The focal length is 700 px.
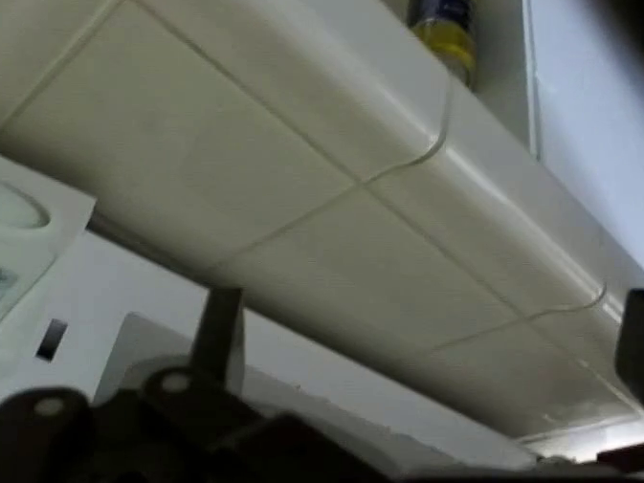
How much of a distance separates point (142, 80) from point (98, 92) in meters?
0.027

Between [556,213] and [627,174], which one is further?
[627,174]

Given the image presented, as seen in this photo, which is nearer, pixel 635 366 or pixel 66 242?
pixel 635 366

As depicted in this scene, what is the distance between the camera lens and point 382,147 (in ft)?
1.147

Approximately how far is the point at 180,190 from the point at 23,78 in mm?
102

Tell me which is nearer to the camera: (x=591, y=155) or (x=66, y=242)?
(x=66, y=242)

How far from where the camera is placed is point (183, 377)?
0.116m

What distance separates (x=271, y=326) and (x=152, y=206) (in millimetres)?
115

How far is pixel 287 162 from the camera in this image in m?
0.369

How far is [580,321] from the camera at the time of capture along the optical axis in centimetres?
43.8

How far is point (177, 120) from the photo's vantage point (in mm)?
359

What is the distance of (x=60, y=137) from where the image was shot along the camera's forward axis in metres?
0.382

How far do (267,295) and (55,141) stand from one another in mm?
170

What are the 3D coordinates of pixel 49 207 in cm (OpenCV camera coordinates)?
(-14.8, -1.9, 37.6)

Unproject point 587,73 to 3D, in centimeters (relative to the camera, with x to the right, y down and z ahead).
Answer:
(22.2, -14.2, 59.6)

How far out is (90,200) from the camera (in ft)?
1.290

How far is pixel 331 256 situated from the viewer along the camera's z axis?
0.429m

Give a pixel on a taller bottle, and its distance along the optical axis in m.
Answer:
(444, 5), 0.558 m
